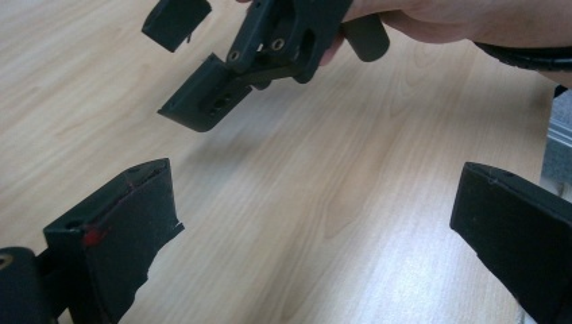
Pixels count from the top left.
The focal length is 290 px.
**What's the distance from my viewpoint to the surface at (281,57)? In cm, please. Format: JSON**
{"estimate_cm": 10.9}

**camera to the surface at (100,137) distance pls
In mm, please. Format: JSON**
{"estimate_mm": 237}

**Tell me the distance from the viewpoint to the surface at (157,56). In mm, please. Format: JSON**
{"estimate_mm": 287}

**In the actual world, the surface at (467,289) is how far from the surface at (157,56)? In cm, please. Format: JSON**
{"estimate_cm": 32.5}

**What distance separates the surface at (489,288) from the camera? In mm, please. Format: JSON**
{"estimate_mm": 192}

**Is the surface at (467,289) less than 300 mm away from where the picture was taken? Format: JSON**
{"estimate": true}

